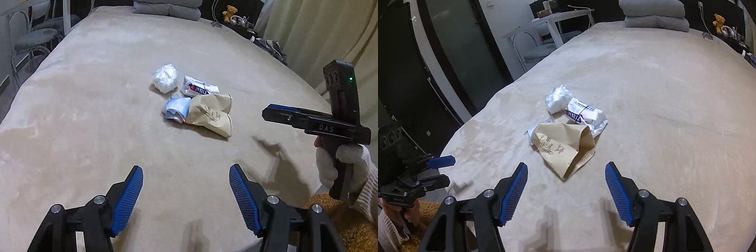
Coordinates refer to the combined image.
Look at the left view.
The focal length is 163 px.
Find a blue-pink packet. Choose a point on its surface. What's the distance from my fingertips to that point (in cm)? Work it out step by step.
Where the fingertips would meet: at (187, 170), depth ≈ 13.1 cm
Blue-pink packet: at (175, 109), depth ≈ 25.1 cm
Forward = object depth - fingertip depth = 25.1 - 13.1 = 12.0 cm
Right of the fingertips ≈ -1.9 cm
Down from the fingertips ≈ -6.5 cm
Total distance = √(forward² + right² + down²) = √(12.0² + (-1.9)² + (-6.5)²) = 13.8 cm
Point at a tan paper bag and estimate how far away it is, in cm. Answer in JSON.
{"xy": [211, 113], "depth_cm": 26.4}
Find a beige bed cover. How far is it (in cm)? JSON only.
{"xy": [81, 110], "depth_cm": 22.6}
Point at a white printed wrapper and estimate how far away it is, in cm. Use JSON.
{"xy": [198, 86], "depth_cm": 30.5}
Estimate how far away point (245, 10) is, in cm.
171.9
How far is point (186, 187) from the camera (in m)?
0.198
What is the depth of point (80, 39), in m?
0.437
